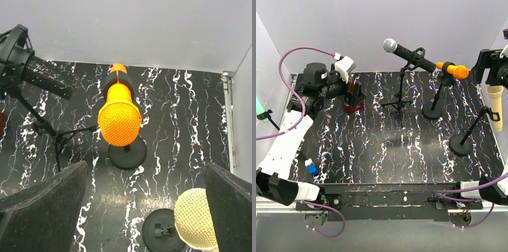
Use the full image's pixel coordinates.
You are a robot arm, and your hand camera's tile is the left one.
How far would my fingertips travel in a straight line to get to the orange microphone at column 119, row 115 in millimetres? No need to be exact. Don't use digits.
Ninety-seven millimetres
